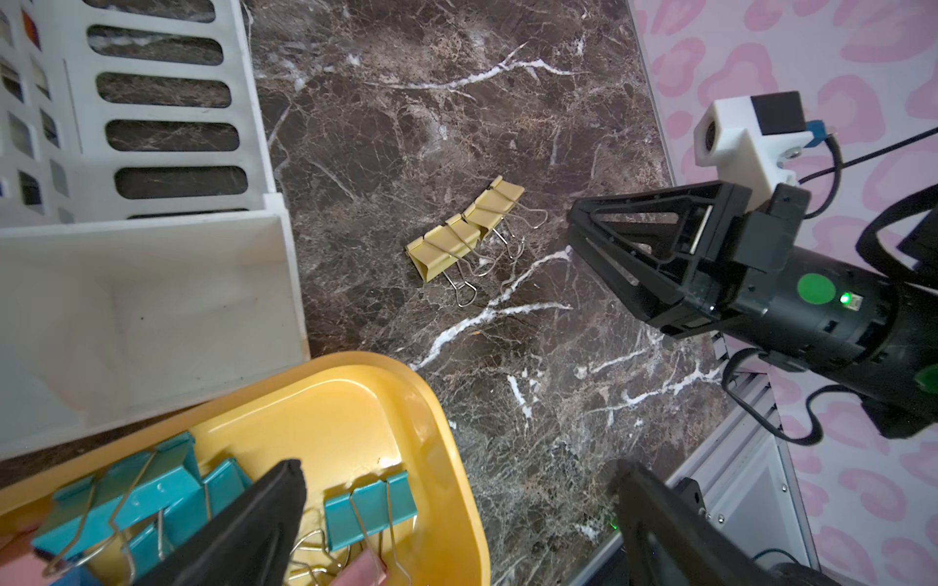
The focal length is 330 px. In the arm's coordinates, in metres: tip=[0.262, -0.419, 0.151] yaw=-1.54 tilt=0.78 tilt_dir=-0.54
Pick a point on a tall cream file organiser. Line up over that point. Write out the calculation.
Tall cream file organiser: pixel (151, 312)
Going straight down, the gripper lands at: (361, 410)
Error right in the image: about -0.108 m
Error up in the image: about 0.054 m
Image right, in the arm's axes = (cos(yaw), sin(yaw)) = (cos(-1.54), sin(-1.54)) = (0.031, -1.000)
Image up, in the arm's axes = (-sin(yaw), cos(yaw)) = (1.000, 0.031)
Move = error right * image right + error up * image up = -0.108 * (0.031, -1.000) + 0.054 * (1.000, 0.031) = (0.051, 0.110) m
New position = tip + move = (0.262, -0.419) + (0.051, 0.110) = (0.313, -0.309) m
Length of the move = sqrt(0.051^2 + 0.110^2) = 0.121 m
Lined up before moving (within 0.02 m)? 0.121 >= 0.02, so no
